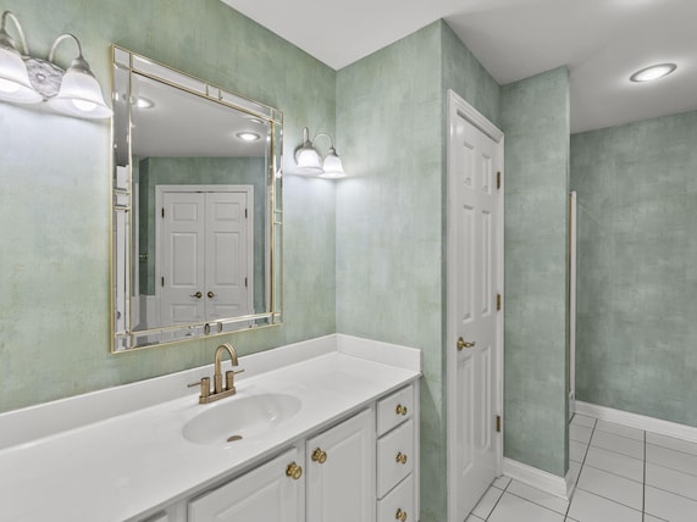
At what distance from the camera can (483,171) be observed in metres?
2.10

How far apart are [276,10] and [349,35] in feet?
1.22

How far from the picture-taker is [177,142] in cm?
144

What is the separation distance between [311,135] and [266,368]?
4.14 feet

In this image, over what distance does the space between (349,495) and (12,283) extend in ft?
4.30

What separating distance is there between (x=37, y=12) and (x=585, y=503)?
10.8ft

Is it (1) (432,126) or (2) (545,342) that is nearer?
(1) (432,126)

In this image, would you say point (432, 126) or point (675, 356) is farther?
point (675, 356)

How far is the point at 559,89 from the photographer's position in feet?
6.81

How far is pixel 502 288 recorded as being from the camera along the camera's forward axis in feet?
7.48

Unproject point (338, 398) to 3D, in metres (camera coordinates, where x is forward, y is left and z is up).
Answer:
(1.38, 0.04, -0.54)

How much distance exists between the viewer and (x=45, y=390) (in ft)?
3.59

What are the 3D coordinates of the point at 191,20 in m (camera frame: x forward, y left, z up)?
(1.44, 0.65, 0.99)

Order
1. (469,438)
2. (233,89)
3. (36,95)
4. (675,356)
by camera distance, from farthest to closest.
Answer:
(675,356) → (469,438) → (233,89) → (36,95)

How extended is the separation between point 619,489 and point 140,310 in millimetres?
2797

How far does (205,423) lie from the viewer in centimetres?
128

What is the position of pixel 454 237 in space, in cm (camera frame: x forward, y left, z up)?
(175, -53, 12)

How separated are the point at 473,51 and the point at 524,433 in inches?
89.6

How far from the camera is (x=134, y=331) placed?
1.29 metres

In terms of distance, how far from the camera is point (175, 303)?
1427 mm

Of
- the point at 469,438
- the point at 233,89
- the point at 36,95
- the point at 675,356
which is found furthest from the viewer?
the point at 675,356

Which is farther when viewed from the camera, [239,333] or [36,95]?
[239,333]

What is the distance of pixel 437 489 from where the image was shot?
1.69m
